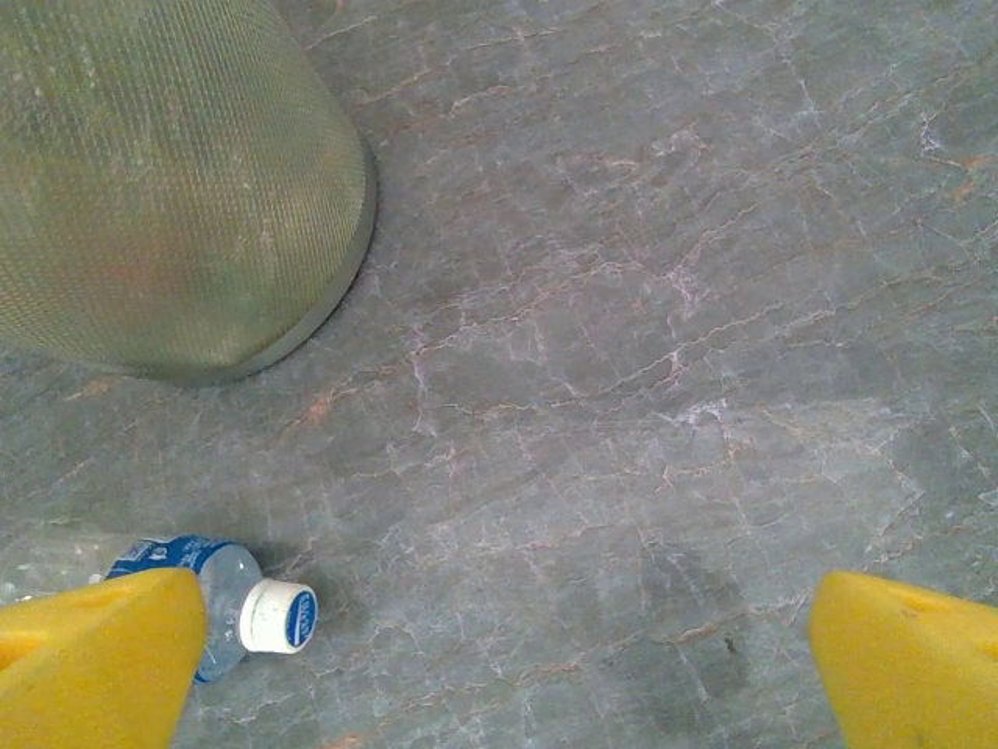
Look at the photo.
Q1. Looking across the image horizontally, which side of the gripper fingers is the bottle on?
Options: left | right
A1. left

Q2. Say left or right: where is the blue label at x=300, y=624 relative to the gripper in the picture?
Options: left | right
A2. left

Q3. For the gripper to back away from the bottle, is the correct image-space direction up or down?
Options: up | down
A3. up

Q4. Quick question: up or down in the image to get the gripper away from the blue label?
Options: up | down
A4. up

